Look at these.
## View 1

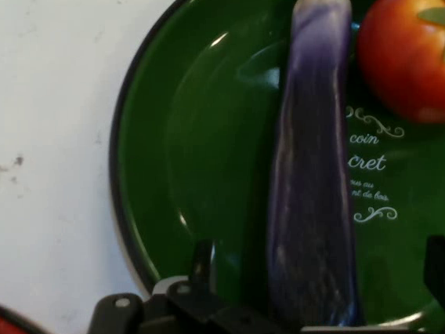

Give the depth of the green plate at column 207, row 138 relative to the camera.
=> Roughly 248 mm
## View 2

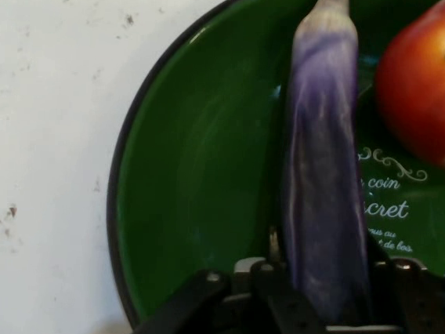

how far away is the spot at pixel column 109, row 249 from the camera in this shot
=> Roughly 196 mm
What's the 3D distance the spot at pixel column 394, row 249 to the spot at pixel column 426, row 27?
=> Roughly 100 mm
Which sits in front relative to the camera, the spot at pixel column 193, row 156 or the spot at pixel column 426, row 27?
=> The spot at pixel column 426, row 27
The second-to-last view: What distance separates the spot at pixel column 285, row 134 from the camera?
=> Roughly 218 mm
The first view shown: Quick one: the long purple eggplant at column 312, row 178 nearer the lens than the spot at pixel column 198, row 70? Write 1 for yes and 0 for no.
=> 1
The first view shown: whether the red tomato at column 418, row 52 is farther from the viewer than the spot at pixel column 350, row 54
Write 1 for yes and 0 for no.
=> 0
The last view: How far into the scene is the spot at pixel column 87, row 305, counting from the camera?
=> Roughly 217 mm
